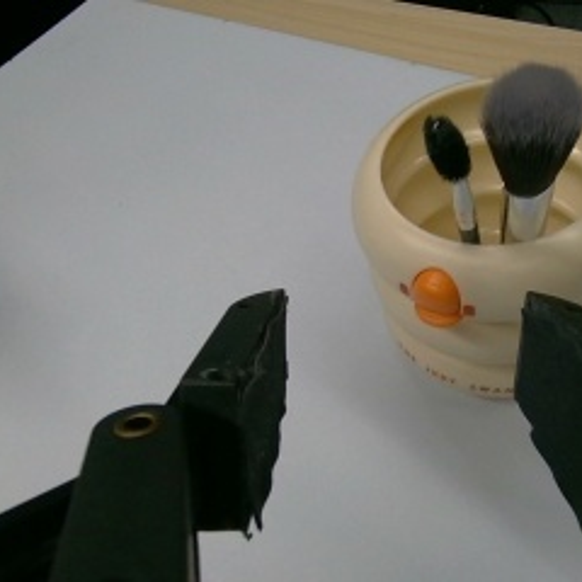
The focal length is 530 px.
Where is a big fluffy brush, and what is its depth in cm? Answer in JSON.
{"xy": [532, 115], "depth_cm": 11.3}
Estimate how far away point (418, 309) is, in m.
0.175
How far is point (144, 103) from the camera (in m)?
0.430
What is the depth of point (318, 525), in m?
0.219
